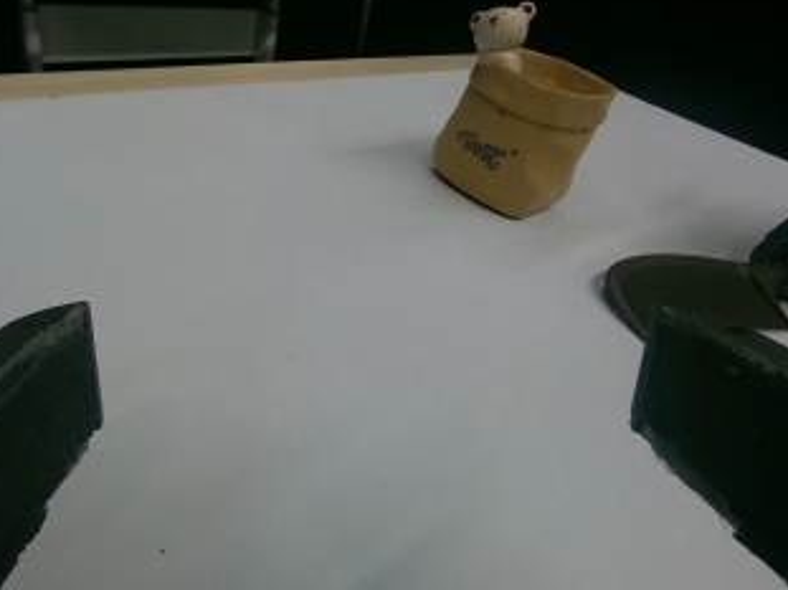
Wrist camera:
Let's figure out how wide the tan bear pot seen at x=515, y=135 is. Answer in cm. 7.3 cm, roughly.
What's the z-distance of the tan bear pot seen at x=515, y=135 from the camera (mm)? It's roughly 300 mm from the lens.
